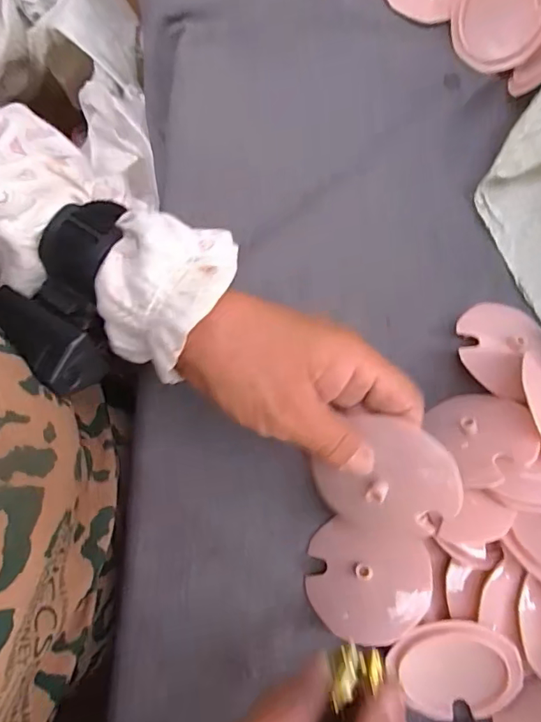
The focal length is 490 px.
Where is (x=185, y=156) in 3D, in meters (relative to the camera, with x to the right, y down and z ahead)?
(-0.067, -0.162, 0.397)

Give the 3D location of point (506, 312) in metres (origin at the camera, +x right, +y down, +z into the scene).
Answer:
(0.173, -0.035, 0.365)

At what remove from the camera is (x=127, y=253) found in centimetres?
23.6

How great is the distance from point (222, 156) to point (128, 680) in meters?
0.373

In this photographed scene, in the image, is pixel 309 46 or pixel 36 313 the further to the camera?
pixel 309 46

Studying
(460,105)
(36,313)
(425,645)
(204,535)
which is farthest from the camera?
(460,105)

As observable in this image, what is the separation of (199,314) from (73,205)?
0.299ft

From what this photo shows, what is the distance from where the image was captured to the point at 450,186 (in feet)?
1.246

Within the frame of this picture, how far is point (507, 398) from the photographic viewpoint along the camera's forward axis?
0.333m

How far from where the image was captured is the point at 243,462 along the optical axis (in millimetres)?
337

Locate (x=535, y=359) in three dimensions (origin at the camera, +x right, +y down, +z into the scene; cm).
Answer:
(18.3, 0.0, 34.3)

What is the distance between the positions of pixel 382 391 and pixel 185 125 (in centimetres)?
28.9

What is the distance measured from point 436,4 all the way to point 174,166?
0.254 m

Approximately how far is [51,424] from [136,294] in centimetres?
7.5

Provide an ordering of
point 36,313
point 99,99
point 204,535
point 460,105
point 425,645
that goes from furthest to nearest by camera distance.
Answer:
point 99,99 → point 460,105 → point 204,535 → point 425,645 → point 36,313

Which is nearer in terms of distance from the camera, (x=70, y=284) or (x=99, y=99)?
(x=70, y=284)

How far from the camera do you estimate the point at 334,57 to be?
400 millimetres

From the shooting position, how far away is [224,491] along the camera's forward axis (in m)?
0.335

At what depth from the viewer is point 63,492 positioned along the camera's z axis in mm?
238

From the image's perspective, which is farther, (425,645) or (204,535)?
(204,535)

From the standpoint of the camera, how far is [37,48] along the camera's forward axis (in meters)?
0.738

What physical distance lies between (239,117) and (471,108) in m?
0.185

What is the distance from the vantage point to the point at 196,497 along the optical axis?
0.335 m
